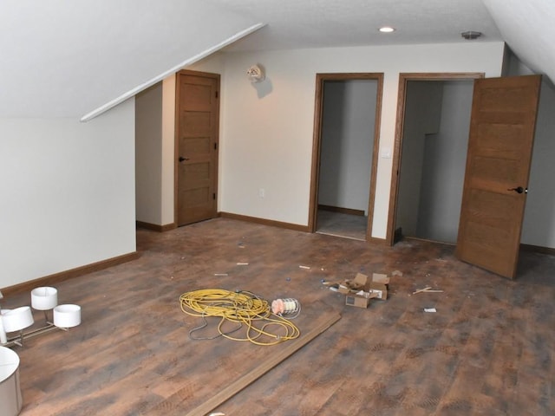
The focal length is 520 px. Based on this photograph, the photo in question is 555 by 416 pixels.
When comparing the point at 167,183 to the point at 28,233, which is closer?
the point at 28,233

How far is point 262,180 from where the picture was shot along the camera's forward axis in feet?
23.1

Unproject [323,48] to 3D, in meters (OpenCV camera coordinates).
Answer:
(0.55, -1.94, 6.32)

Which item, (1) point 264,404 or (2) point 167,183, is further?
(2) point 167,183

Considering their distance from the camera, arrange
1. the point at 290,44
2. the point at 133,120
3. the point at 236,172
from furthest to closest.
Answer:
the point at 236,172 > the point at 290,44 > the point at 133,120

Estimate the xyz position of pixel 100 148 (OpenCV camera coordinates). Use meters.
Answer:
(-1.61, -0.54, 4.73)

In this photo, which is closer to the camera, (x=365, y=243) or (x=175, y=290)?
(x=175, y=290)

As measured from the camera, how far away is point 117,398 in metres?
2.81

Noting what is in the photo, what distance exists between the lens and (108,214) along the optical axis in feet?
16.1

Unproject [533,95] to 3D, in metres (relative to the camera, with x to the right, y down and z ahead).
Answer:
(2.33, -1.02, 4.75)

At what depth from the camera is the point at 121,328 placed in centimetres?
366

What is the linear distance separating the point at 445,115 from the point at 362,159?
1.36 m

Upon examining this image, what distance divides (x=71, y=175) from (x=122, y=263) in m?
1.05

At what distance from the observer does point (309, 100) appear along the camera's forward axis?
6.53 m

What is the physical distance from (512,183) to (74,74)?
4.00 metres

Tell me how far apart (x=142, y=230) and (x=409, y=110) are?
3579mm

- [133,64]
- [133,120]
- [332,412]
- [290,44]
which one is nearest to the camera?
[332,412]

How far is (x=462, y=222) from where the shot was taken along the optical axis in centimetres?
560

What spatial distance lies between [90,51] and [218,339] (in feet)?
7.22

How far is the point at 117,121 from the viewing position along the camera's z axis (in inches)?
190

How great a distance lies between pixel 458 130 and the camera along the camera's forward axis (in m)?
7.63

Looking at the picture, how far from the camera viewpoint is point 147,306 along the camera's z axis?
4.08 metres

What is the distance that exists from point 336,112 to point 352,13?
392 centimetres
